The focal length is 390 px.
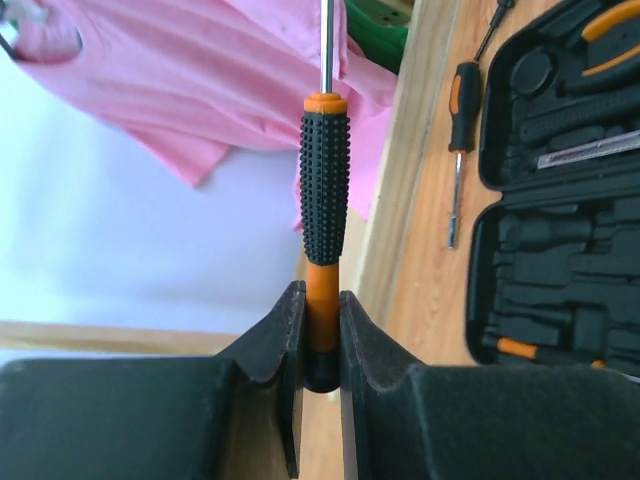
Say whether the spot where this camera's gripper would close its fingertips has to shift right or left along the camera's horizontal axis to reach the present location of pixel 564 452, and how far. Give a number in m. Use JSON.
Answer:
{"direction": "right", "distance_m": 0.019}

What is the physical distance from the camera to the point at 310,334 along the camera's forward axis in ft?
0.398

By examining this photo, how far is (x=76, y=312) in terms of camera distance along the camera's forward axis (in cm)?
60.6

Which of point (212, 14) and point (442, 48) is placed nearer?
point (212, 14)

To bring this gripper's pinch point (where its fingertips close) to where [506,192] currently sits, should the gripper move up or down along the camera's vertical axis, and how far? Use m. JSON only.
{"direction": "up", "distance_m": 0.061}

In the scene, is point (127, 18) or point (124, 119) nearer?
point (127, 18)

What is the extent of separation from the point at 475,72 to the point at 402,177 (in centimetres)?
14.0

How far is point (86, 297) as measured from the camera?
2.003 ft

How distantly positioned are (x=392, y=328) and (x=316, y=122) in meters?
0.438

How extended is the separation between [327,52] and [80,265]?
2.102 ft

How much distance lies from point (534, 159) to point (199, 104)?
0.454 meters

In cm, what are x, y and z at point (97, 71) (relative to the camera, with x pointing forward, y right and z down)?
(47.7, -28.3, -21.3)

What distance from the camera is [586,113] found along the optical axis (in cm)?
27.8

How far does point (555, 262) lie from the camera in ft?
0.957

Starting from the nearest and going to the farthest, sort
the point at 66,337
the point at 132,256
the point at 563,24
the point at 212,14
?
the point at 563,24 < the point at 212,14 < the point at 66,337 < the point at 132,256

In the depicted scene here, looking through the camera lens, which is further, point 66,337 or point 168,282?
point 168,282

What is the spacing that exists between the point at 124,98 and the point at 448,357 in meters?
0.534

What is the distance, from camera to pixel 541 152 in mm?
310

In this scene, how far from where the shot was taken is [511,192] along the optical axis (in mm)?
321

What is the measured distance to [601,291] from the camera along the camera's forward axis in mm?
250

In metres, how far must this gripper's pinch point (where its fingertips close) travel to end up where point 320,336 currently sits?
0.030

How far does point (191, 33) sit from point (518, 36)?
0.325 metres

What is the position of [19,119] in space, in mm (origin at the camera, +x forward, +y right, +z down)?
(557, -443, -179)

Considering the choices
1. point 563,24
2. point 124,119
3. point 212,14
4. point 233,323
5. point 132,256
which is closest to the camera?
point 563,24

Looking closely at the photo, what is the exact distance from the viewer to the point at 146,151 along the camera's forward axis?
2.053ft

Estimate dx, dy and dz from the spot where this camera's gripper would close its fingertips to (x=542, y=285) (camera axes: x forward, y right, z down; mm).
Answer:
(146, 166, 13)

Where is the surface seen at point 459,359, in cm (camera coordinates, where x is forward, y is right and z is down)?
(38.9, 13.3, 11.6)
